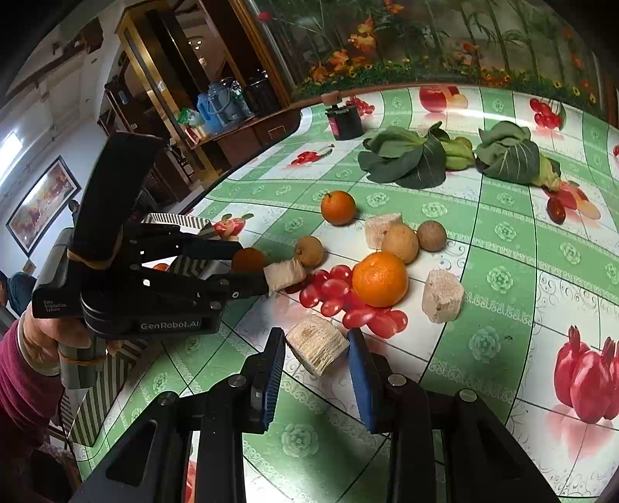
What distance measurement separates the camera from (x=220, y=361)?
16.5 centimetres

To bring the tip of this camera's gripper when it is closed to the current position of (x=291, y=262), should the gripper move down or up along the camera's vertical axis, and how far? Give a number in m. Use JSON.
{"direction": "up", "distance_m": 0.046}

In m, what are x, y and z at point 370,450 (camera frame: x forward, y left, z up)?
(0.096, -0.030, -0.091)

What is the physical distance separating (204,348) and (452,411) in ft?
0.596

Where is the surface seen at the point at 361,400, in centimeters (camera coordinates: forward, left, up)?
(7.9, -1.9, -4.7)

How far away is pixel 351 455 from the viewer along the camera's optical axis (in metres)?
0.097

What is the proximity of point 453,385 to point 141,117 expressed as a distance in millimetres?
4237

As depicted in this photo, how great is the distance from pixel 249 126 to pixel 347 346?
4.925ft

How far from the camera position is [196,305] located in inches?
4.63

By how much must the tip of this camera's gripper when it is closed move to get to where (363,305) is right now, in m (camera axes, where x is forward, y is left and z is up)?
(0.025, -0.033, 0.016)

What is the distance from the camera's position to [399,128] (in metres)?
0.233

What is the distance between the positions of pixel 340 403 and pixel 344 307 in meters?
0.065

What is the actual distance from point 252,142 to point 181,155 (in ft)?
10.532

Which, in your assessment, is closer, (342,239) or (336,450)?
(336,450)

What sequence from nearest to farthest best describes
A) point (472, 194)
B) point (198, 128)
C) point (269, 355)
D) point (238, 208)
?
1. point (269, 355)
2. point (472, 194)
3. point (238, 208)
4. point (198, 128)

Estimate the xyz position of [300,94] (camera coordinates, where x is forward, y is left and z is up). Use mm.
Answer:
(1108, 63, 1059)

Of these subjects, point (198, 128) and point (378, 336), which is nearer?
point (378, 336)

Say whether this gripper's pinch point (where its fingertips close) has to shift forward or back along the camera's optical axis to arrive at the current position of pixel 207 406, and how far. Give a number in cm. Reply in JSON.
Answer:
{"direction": "back", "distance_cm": 6.4}

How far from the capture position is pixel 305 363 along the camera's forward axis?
0.378ft

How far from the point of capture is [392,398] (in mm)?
70

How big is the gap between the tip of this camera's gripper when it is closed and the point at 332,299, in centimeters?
4.4

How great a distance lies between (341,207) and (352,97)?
1.255 ft

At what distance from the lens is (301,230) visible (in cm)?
23.3

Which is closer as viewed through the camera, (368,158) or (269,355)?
(269,355)

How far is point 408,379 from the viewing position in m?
0.075

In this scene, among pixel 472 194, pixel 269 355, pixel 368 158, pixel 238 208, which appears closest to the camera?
pixel 269 355

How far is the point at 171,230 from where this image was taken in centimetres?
18.8
